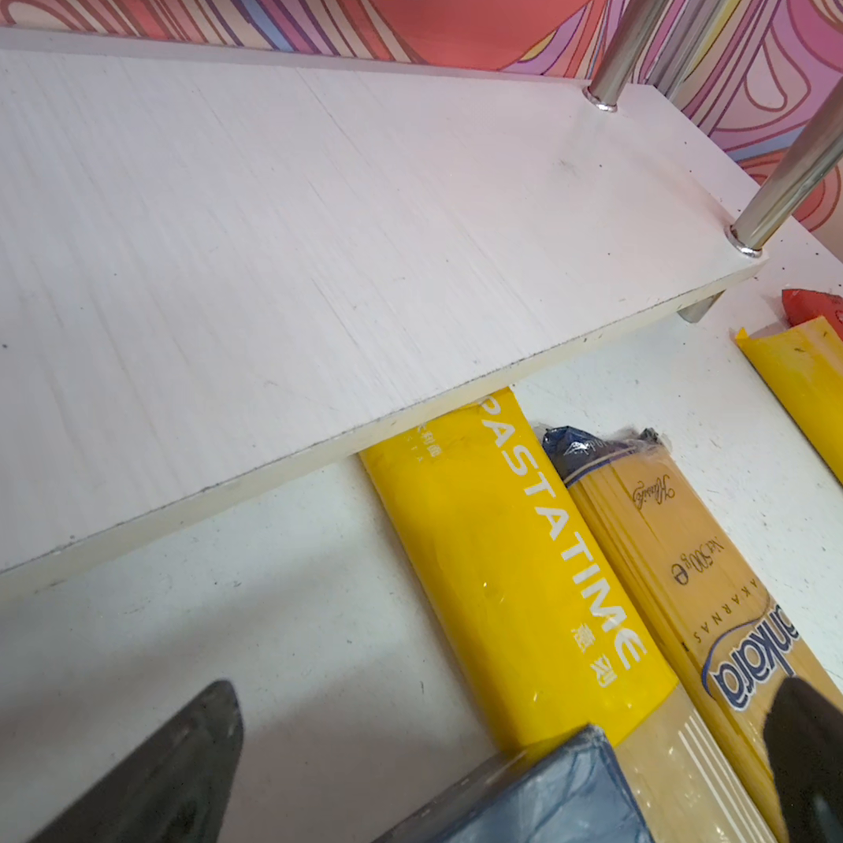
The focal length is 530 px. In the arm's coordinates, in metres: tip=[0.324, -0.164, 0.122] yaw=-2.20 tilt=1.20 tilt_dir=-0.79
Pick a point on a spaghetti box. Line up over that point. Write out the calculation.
Spaghetti box: pixel (535, 828)
Spot straight below the gripper: (370, 800)
Gap right in the picture ≈ 0.025 m
Gap up in the picture ≈ -0.012 m
Picture right, in the arm's axes = (cos(yaw), sin(yaw)) = (cos(-2.20), sin(-2.20)) = (-0.589, -0.808)
Picture up, in the arm's axes = (-sin(yaw), cos(yaw)) = (0.808, -0.589)
Move = gap right × picture right + gap up × picture up = 0.025 × (-0.589, -0.808) + (-0.012) × (0.808, -0.589) = (-0.024, -0.013) m
Target = tip + move = (0.324, -0.164) + (-0.024, -0.013) = (0.300, -0.177) m
Length of the move = √((-0.024)² + (-0.013)²) = 0.027 m
Lined up before the move (within 0.02 m)? 0.027 ≥ 0.02, so no
